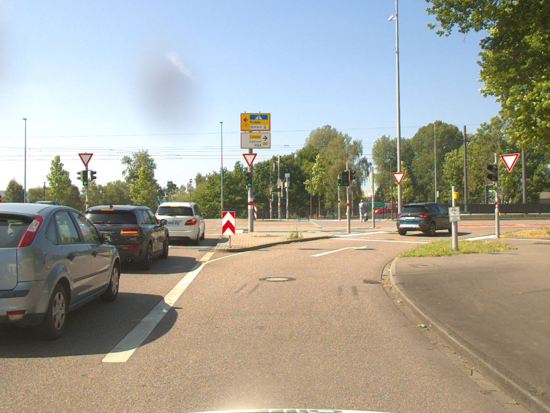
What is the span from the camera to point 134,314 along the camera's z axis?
7.81 meters

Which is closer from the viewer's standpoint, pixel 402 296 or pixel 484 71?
pixel 402 296

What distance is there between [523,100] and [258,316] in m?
22.6

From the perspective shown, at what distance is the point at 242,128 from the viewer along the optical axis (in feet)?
99.8

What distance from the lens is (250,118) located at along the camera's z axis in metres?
30.5

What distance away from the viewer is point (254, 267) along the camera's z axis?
44.8 ft

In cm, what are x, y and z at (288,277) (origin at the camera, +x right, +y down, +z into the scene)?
(29, 144, 1184)

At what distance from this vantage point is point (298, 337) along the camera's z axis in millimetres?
6506

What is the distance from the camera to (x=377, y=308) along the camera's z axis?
328 inches

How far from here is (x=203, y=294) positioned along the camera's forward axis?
9.55 meters

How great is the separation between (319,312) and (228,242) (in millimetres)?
13288

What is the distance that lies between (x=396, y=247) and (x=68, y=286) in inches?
598

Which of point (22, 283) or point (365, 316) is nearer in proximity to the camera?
point (22, 283)

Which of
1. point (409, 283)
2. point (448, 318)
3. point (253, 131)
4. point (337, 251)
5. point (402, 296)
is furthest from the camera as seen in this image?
point (253, 131)

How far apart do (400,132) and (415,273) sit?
2299 centimetres

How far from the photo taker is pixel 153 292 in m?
9.80

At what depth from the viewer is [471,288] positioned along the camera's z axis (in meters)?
9.09

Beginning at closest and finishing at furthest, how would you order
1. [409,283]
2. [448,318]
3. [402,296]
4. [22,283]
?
[22,283] < [448,318] < [402,296] < [409,283]

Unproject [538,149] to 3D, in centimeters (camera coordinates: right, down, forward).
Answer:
(1287, -265, 2722)

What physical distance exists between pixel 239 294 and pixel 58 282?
401 cm

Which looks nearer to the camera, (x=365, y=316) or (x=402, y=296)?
(x=365, y=316)

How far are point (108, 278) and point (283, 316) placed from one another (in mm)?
2684

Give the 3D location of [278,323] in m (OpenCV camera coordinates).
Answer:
(0.04, 1.47, 7.35)
